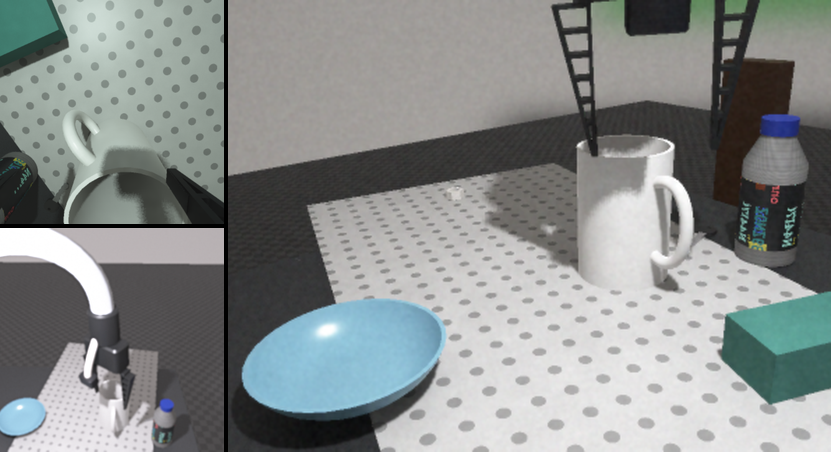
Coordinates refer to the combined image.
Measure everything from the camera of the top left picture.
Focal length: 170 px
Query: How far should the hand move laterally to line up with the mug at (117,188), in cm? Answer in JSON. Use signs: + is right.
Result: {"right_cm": 2.2}
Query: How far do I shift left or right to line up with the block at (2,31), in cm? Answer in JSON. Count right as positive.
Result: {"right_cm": -8.7}
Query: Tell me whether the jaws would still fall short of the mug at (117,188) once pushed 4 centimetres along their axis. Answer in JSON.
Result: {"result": true}
